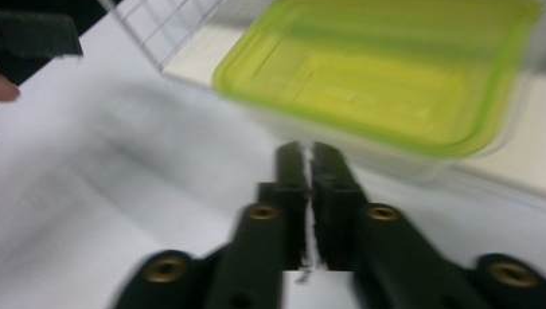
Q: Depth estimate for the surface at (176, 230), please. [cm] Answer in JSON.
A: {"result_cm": 20.6}
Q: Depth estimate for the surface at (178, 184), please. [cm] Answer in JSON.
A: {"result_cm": 22.8}
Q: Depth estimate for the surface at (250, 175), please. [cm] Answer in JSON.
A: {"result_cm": 21.3}
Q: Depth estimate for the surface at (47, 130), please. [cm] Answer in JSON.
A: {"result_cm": 32.2}
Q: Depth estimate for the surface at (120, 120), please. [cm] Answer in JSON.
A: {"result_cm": 29.5}
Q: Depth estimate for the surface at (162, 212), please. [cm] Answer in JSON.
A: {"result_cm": 21.8}
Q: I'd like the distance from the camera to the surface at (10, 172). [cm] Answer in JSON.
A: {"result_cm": 30.0}
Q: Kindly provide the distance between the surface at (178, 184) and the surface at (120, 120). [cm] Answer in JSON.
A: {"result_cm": 11.9}
